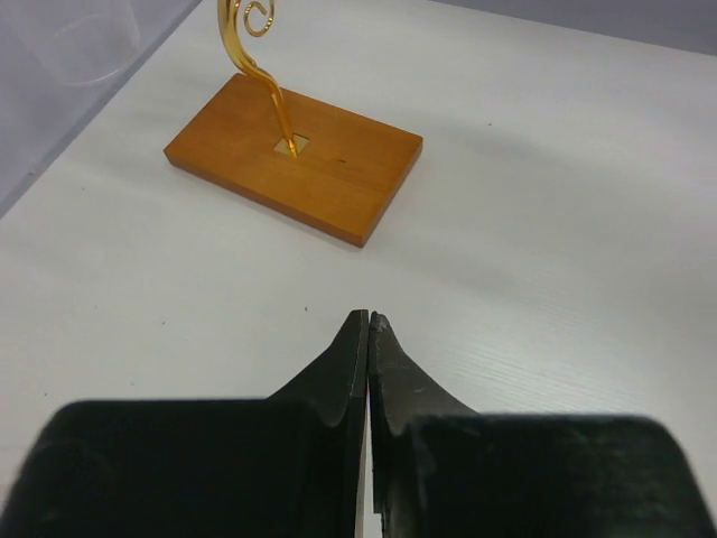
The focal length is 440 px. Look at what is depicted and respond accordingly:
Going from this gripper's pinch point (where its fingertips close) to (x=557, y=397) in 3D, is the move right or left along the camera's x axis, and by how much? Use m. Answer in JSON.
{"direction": "right", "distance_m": 0.135}

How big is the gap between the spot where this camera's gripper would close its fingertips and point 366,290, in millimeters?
203

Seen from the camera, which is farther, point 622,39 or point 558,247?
point 622,39

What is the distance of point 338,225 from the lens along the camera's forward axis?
360 mm

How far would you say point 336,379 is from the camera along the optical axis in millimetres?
89

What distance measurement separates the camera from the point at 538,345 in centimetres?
32.4

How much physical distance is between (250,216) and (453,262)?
182mm

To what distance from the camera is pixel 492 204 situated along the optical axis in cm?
38.5

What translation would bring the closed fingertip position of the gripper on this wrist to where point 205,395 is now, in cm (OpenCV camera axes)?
(-11.7, 7.3, 17.1)

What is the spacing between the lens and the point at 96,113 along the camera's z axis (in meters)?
0.465

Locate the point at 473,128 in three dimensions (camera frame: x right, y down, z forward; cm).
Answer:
(10.7, -13.9, 42.8)

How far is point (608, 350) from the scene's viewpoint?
0.321 m

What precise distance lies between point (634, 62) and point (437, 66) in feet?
0.689

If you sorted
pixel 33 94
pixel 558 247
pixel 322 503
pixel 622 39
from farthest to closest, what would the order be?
pixel 622 39, pixel 33 94, pixel 558 247, pixel 322 503

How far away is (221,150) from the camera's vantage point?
1.323 feet

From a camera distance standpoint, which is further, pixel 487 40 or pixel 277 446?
pixel 487 40

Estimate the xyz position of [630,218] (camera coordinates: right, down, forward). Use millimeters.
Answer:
(228, -44, 372)

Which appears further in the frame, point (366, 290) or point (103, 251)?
point (103, 251)

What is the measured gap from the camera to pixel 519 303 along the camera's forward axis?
34.1cm

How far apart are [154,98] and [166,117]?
3.6cm

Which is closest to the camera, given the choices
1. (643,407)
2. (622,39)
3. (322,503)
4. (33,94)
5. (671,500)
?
(671,500)

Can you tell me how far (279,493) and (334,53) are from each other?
0.526 meters

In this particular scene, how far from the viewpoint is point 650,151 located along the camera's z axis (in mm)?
405

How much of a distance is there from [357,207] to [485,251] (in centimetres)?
11.2

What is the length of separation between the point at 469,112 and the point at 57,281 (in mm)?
410

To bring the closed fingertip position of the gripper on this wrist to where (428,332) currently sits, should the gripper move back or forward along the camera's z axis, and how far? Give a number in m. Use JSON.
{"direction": "forward", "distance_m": 0.184}

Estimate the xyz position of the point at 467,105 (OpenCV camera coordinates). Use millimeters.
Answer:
(105, -166, 443)
